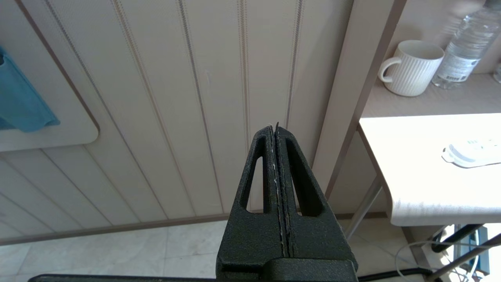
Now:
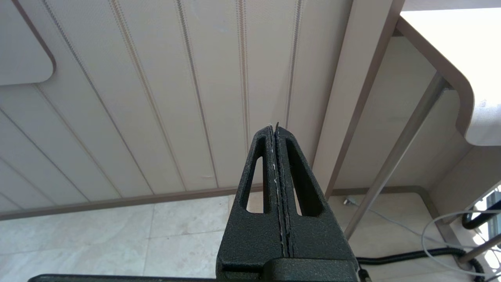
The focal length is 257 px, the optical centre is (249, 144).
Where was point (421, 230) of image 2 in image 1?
[396, 251]
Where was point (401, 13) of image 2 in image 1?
[361, 118]
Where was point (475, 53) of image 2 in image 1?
[401, 164]
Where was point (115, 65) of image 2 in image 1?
[145, 130]
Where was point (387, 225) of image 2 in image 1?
[368, 247]
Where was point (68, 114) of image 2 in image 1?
[104, 163]
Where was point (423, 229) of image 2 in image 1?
[398, 250]
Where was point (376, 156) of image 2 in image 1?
[358, 190]
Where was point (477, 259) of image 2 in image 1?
[441, 278]
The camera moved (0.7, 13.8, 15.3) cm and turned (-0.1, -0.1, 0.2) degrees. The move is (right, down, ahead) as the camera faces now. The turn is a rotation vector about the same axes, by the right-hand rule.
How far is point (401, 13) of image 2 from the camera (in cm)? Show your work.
Match in image 1: (361, 118)
Lens distortion: small
Corrected for the turn = (361, 118) rotated by (0.1, 0.1, -0.2) degrees = (361, 117)
Shift in y = 117 − 13 = 104 px
Pixels from centre = 117 − 144 = -27 px
Depth = (focal length × move down − pixels from centre × move ahead) ÷ shift = (257 × 13.8 − (-27) × 15.3) ÷ 104 = (3546.6 − (-413.1)) ÷ 104 = 3959.7 ÷ 104 = 38.1 cm
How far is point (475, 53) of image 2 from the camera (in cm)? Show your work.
Match in image 1: (401, 164)
Lens distortion: small
Corrected for the turn = (401, 164) rotated by (0.1, 0.1, -0.2) degrees = (402, 163)
Shift in y = 163 − 53 = 110 px
Pixels from centre = 163 − 144 = 19 px
Depth = (focal length × move down − pixels from centre × move ahead) ÷ shift = (257 × 13.8 − 19 × 15.3) ÷ 110 = (3546.6 − 290.7) ÷ 110 = 3255.9 ÷ 110 = 29.6 cm
